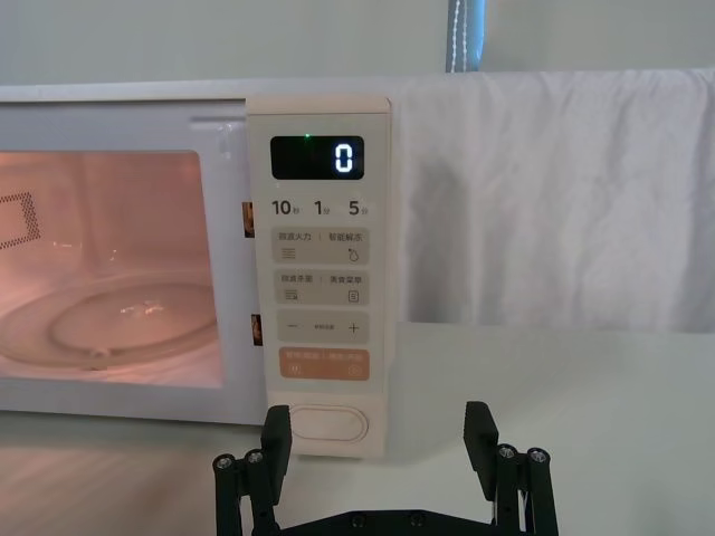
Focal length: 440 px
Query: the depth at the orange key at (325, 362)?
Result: 28.7cm.
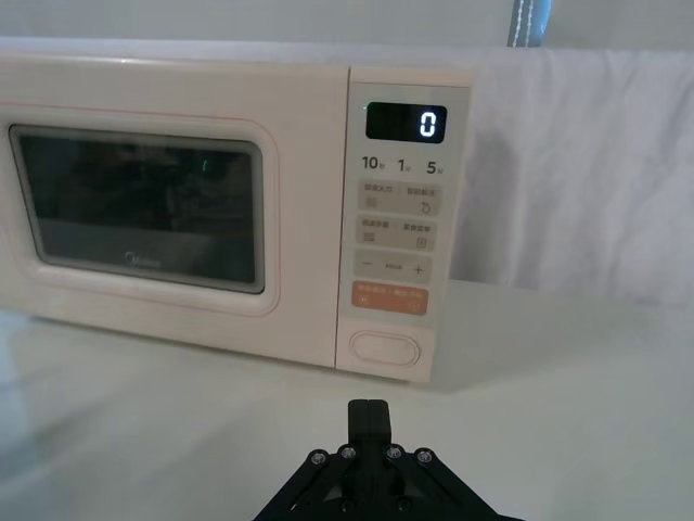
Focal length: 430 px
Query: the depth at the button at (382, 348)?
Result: 35.3cm.
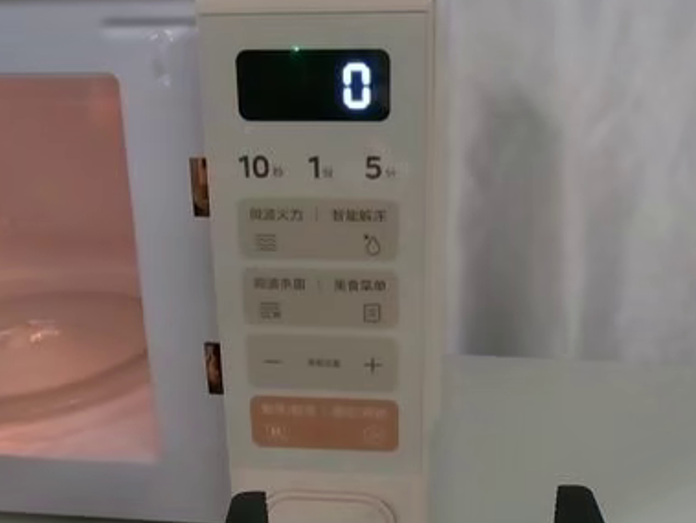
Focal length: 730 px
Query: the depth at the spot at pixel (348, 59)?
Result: 24.5cm.
